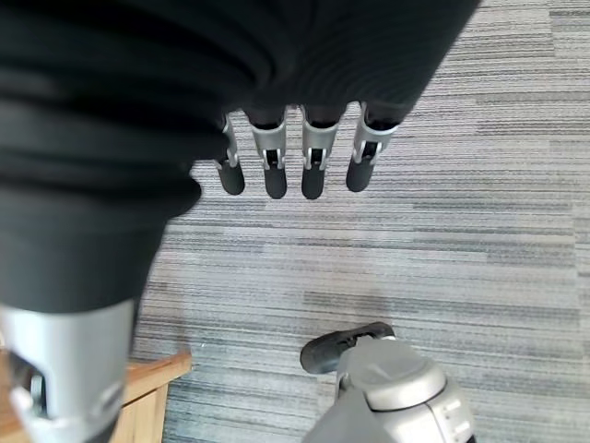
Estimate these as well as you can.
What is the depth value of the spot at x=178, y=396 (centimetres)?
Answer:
61.4
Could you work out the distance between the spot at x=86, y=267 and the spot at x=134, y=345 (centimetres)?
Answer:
69.1
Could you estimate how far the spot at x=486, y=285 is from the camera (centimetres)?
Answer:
55.2
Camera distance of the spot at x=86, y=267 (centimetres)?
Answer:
5.6
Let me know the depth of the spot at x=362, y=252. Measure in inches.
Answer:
23.3
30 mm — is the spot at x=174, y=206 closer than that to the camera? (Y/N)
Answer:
N
